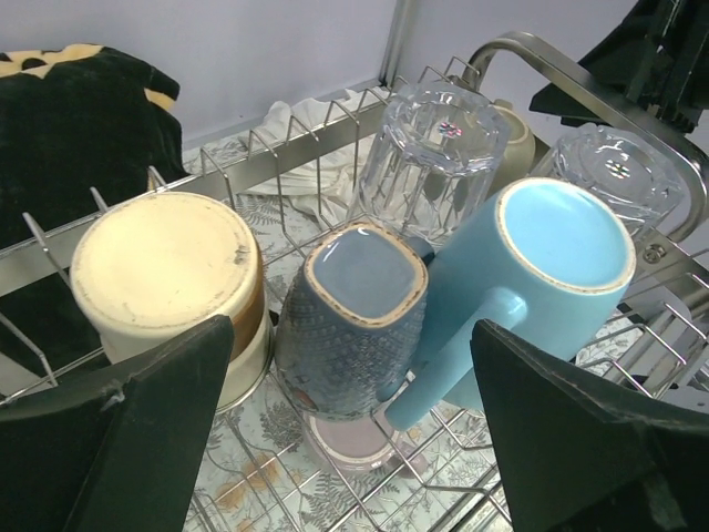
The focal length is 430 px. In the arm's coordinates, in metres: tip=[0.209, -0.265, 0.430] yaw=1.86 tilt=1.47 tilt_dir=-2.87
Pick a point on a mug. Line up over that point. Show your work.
Mug: pixel (350, 320)
Where the gripper would land: (345, 327)
Offset right in the image ≈ 0.000 m
Offset up in the image ≈ 0.001 m
Image right, in the arm's axes = (cos(yaw), sin(yaw)) = (cos(1.86), sin(1.86)) = (-0.285, 0.958)
Image up, in the arm's axes = (-sin(yaw), cos(yaw)) = (-0.958, -0.285)
Move = offset right × image right + offset up × image up = 0.000 × (-0.285, 0.958) + 0.001 × (-0.958, -0.285) = (-0.001, 0.000) m
Goal = tip + move = (0.209, -0.265) + (-0.001, 0.000) = (0.208, -0.265) m
Distance to move = √((-0.001)² + 0.000²) = 0.001 m
Lined up to begin with (within 0.02 m)? 0.001 < 0.02, so yes
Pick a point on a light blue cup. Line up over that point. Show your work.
Light blue cup: pixel (540, 263)
Where the gripper would land: (345, 327)
Offset right in the image ≈ 0.067 m
Offset up in the image ≈ 0.021 m
Image right, in the arm's axes = (cos(yaw), sin(yaw)) = (cos(1.86), sin(1.86)) = (-0.285, 0.958)
Image up, in the arm's axes = (-sin(yaw), cos(yaw)) = (-0.958, -0.285)
Move = offset right × image right + offset up × image up = 0.067 × (-0.285, 0.958) + 0.021 × (-0.958, -0.285) = (-0.039, 0.058) m
Goal = tip + move = (0.209, -0.265) + (-0.039, 0.058) = (0.170, -0.207) m
Distance to move = √((-0.039)² + 0.058²) = 0.070 m
Lined up to begin with (within 0.02 m)? 0.070 ≥ 0.02, so no
